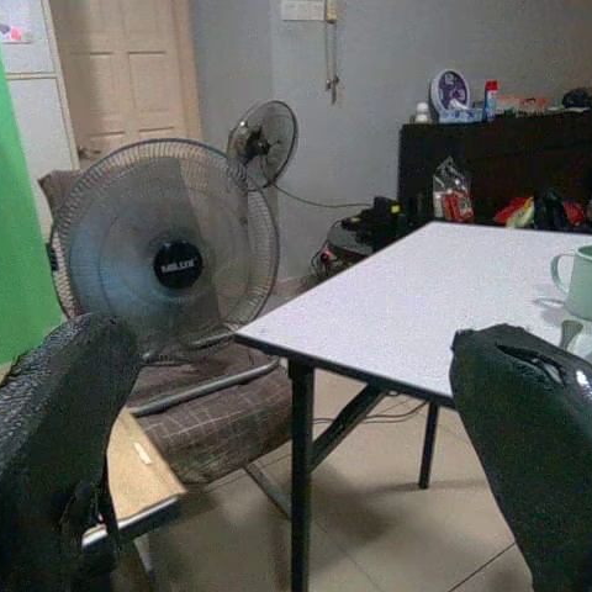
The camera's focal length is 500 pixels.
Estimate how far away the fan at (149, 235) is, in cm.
96.0
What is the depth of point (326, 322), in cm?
65.7
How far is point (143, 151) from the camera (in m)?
0.903
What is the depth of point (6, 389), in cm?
6.9
